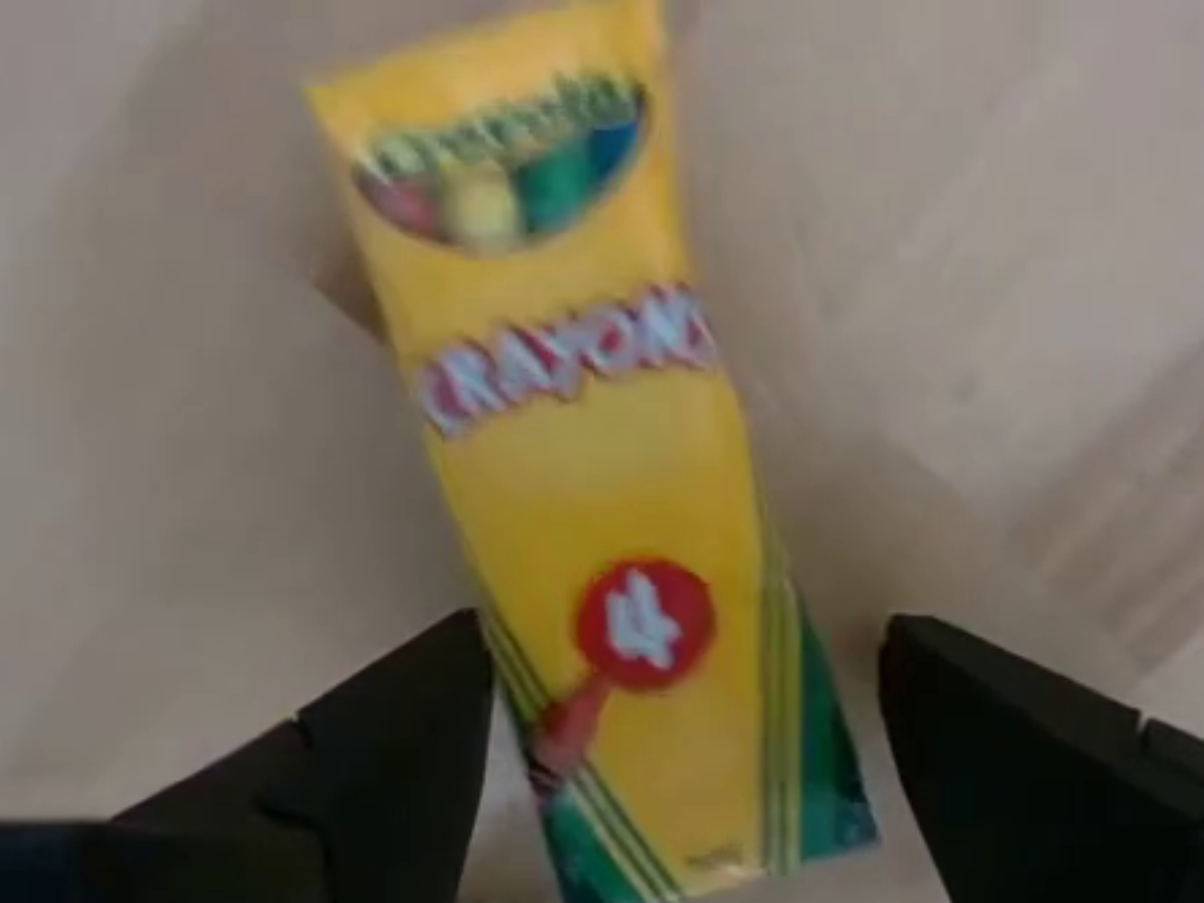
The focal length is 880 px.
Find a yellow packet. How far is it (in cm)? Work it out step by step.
Pixel: (500, 131)
Opposite edges: (451, 506), (738, 415)
Span in pixels = √((738 - 451)² + (506 - 415)²) = 301 px
True span ≈ 2.9 cm
Distance = focal length · true span / span in pixels = 880 · 2.9 / 301 = 8.5 cm
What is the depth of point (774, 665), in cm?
8.9
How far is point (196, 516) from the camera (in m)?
0.113
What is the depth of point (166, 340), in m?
0.110
